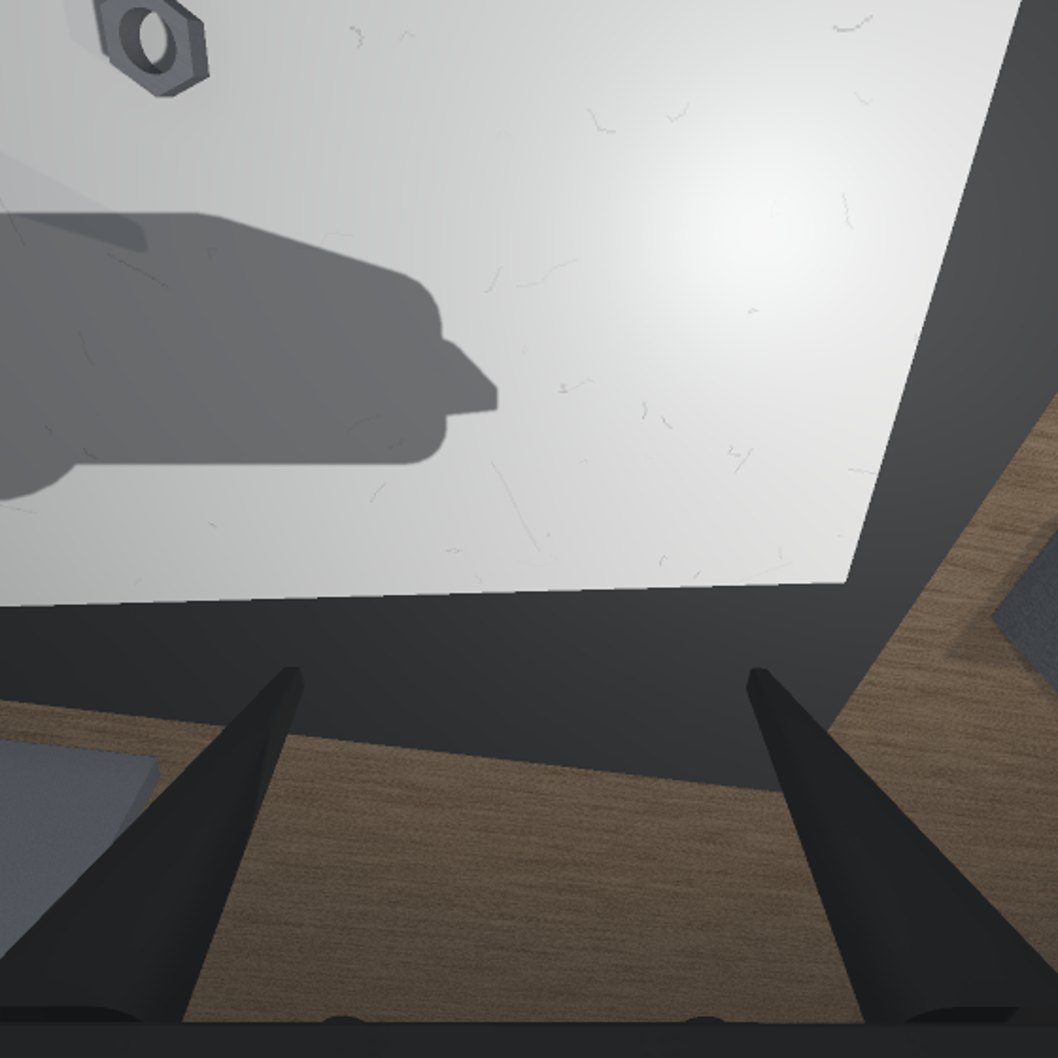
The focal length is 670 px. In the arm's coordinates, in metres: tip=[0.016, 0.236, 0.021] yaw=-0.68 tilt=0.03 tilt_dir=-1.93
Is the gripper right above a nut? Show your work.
Nut: pixel (135, 57)
Where the gripper would land: (523, 415)
Offset right in the image ≈ -0.094 m
Offset up in the image ≈ 0.095 m
Image right, in the arm's axes = (cos(yaw), sin(yaw)) = (cos(-0.68), sin(-0.68)) = (0.778, -0.629)
Image up, in the arm's axes = (-sin(yaw), cos(yaw)) = (0.629, 0.778)
Move = offset right × image right + offset up × image up = -0.094 × (0.778, -0.629) + 0.095 × (0.629, 0.778) = (-0.013, 0.133) m
New position = tip + move = (0.016, 0.236) + (-0.013, 0.133) = (0.003, 0.369) m
Length of the move = √((-0.013)² + 0.133²) = 0.134 m
Lined up (within 0.02 m)? 0.134 ≥ 0.02, so no
